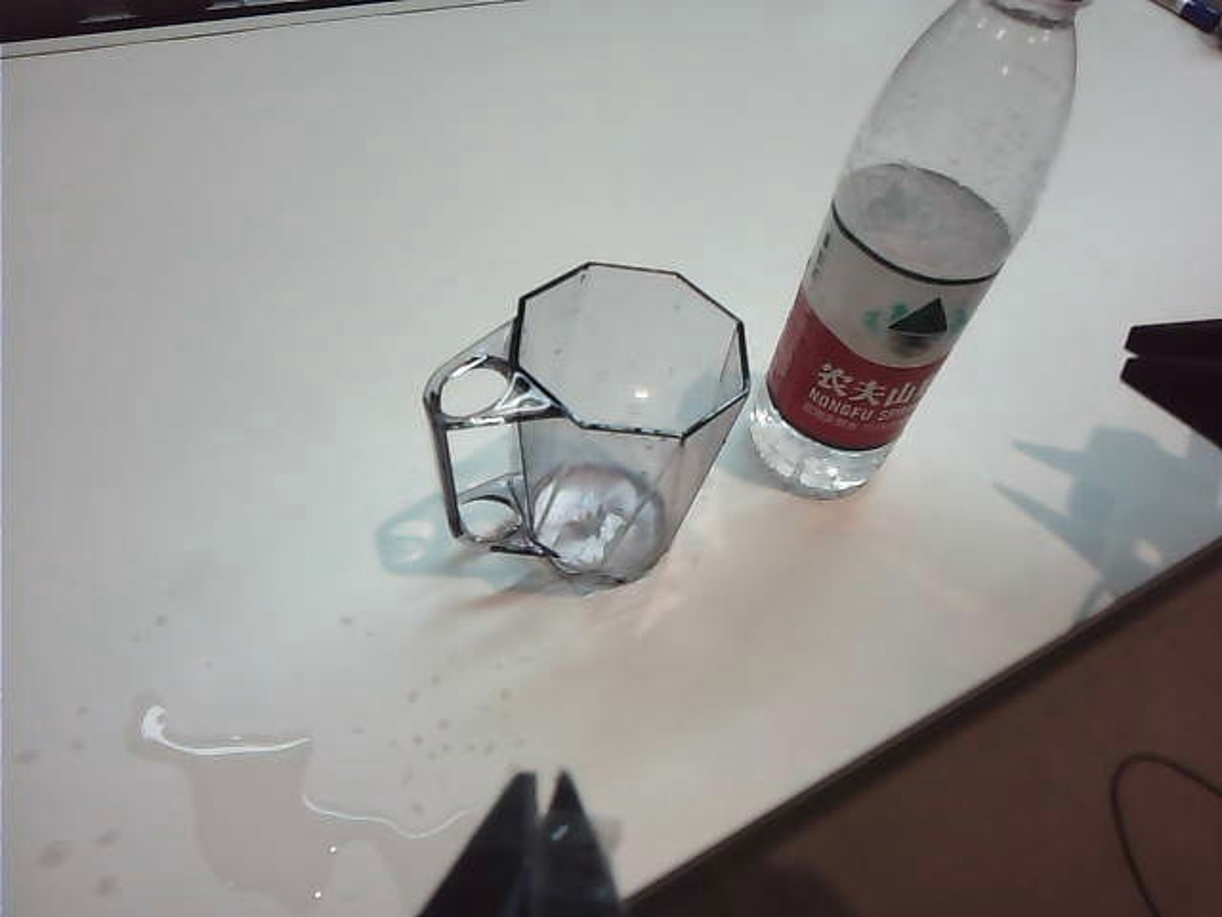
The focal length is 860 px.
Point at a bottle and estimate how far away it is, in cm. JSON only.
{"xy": [957, 144], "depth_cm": 25.9}
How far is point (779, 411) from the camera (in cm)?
36.5
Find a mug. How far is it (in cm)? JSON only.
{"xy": [621, 362], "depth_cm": 32.1}
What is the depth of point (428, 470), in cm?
36.3
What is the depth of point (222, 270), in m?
0.42
